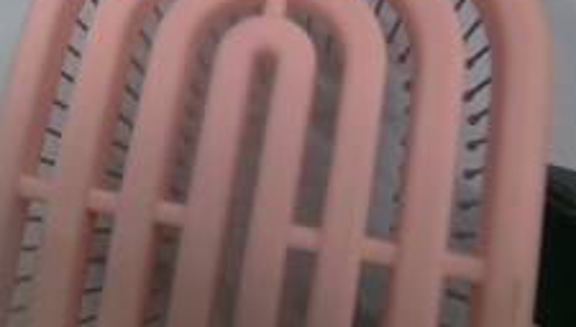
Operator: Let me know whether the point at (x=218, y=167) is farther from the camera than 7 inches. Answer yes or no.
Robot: No
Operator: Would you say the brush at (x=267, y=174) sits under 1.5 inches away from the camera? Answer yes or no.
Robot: No
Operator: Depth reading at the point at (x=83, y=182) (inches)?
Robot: 3.0 inches
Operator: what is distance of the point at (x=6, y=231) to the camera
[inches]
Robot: 2.6 inches
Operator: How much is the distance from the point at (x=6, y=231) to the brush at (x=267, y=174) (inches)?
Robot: 1.4 inches
